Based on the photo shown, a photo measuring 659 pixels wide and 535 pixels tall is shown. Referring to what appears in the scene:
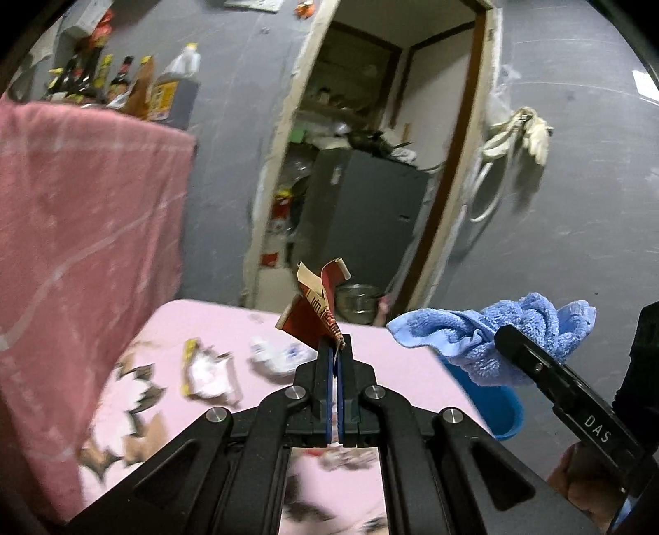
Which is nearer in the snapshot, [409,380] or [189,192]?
[409,380]

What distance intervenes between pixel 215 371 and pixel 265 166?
0.589 m

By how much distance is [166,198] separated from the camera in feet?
1.288

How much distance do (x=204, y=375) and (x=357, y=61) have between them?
2354 millimetres

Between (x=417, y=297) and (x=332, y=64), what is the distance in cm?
191.8

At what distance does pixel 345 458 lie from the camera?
18.2 centimetres

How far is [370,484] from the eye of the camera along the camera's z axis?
6.64 inches

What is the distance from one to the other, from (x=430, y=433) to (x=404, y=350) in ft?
1.169

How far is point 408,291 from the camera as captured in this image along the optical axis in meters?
1.124

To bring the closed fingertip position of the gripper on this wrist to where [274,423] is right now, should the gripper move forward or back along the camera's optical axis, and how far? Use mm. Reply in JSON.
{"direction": "back", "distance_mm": 69}

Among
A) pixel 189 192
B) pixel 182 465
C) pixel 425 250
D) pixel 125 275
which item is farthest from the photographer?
pixel 425 250

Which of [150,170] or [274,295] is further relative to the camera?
[274,295]

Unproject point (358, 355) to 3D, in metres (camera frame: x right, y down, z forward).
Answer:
(0.041, 0.115, 0.358)

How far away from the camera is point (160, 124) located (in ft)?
1.247

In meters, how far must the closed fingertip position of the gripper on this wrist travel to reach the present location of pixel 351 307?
1.046

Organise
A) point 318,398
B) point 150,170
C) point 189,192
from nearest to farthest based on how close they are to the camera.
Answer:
point 318,398, point 150,170, point 189,192

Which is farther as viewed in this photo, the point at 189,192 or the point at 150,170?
the point at 189,192

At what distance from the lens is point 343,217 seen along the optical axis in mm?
1185

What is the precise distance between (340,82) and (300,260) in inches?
60.43

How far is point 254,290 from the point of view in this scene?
0.843 meters

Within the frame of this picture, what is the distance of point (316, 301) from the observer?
0.118 metres

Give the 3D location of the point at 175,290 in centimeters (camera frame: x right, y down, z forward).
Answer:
(-40.3, 3.5, 56.5)

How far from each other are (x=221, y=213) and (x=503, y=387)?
886mm

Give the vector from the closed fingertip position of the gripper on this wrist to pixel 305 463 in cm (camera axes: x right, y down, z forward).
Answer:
(-2.2, 13.2, 5.0)

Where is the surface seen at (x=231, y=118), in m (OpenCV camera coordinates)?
(-0.275, -0.436, 0.556)

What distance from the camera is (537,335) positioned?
11.8 centimetres

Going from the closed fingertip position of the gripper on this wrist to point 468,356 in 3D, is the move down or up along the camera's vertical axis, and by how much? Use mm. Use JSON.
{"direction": "down", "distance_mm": 20}
